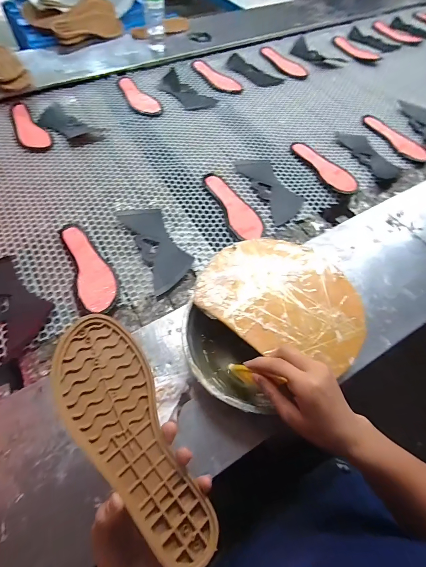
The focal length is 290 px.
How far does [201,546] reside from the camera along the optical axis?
9.97 inches

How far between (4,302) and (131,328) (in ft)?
0.763

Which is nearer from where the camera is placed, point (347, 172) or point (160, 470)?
point (160, 470)

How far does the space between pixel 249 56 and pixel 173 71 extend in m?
0.290

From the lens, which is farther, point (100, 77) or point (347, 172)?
point (100, 77)

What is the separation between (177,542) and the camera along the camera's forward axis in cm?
24.9

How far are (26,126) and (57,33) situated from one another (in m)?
0.421

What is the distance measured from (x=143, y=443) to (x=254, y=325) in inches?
8.00

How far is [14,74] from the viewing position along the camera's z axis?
0.798 metres

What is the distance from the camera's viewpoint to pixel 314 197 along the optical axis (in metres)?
0.670

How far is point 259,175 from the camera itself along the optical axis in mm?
705

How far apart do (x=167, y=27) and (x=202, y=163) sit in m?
0.677

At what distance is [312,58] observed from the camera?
1049 millimetres

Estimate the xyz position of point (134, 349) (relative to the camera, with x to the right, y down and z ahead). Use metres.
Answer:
(-0.082, 0.069, 0.301)

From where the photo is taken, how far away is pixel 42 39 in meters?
0.976

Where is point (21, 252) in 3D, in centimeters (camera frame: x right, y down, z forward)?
(-37.7, -6.1, 56.8)

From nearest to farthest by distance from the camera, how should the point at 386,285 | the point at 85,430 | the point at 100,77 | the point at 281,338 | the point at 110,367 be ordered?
the point at 85,430
the point at 110,367
the point at 281,338
the point at 386,285
the point at 100,77

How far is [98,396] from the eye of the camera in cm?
27.3

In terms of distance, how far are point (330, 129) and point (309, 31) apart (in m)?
0.606

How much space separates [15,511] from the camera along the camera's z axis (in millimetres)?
345

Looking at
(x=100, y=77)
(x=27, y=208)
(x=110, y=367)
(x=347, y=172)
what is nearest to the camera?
(x=110, y=367)

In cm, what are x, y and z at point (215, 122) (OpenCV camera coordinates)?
(0.8, -45.6, 81.5)

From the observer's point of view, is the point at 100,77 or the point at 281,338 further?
the point at 100,77
